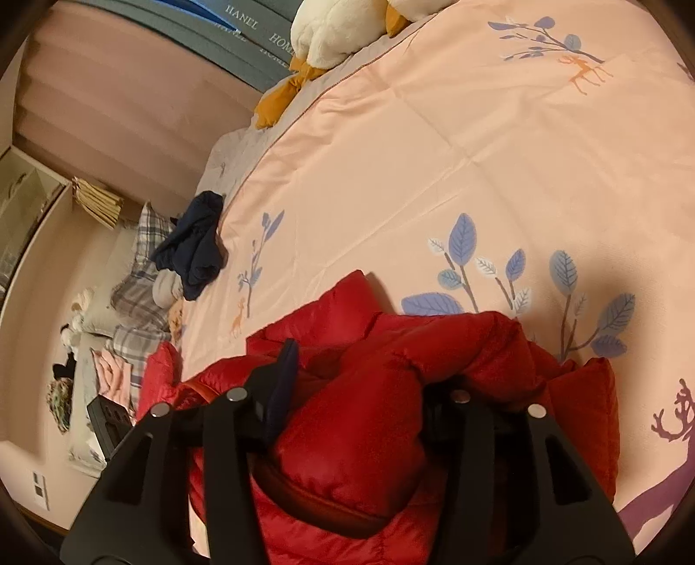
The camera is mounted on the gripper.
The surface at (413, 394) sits 0.08 m from the camera.
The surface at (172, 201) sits 1.35 m from the camera.
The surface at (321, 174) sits 0.42 m from the camera.
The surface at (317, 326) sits 0.22 m from the camera.
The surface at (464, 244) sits 0.19 m from the camera.
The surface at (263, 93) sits 0.96 m from the camera.
